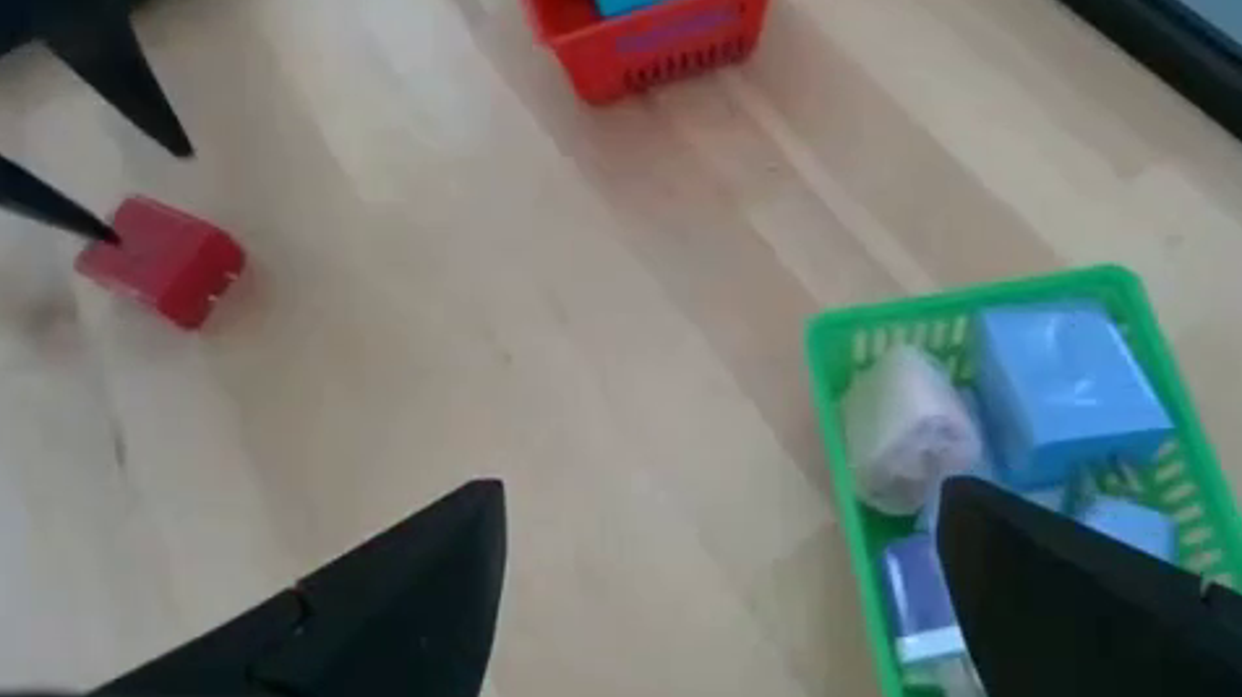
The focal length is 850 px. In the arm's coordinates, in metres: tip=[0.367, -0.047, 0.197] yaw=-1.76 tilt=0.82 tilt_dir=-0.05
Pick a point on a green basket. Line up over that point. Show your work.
Green basket: at (1206, 497)
Going straight down, the gripper lands at: (776, 682)
Offset right in the image ≈ 0.134 m
Offset up in the image ≈ 0.046 m
Image right, in the arm's axes = (cos(yaw), sin(yaw)) = (cos(-1.76), sin(-1.76)) = (-0.188, -0.982)
Image up, in the arm's axes = (-sin(yaw), cos(yaw)) = (0.982, -0.188)
Move = offset right · image right + offset up · image up = 0.134 · (-0.188, -0.982) + 0.046 · (0.982, -0.188) = (0.020, -0.140) m
Target = tip + move = (0.367, -0.047) + (0.020, -0.140) = (0.387, -0.187) m
Length of the move = √(0.020² + (-0.140)²) = 0.141 m
Lined up before the move (within 0.02 m)? 0.141 ≥ 0.02, so no
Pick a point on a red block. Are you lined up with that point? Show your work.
Red block: at (170, 259)
Going straight down, the gripper lands at: (776, 682)
Offset right in the image ≈ -0.256 m
Offset up in the image ≈ 0.177 m
Image right, in the arm's axes = (cos(yaw), sin(yaw)) = (cos(-1.76), sin(-1.76)) = (-0.188, -0.982)
Image up, in the arm's axes = (-sin(yaw), cos(yaw)) = (0.982, -0.188)
Move = offset right · image right + offset up · image up = -0.256 · (-0.188, -0.982) + 0.177 · (0.982, -0.188) = (0.222, 0.218) m
Target = tip + move = (0.367, -0.047) + (0.222, 0.218) = (0.589, 0.171) m
Length of the move = √(0.222² + 0.218²) = 0.311 m
Lined up (within 0.02 m)? 0.311 ≥ 0.02, so no
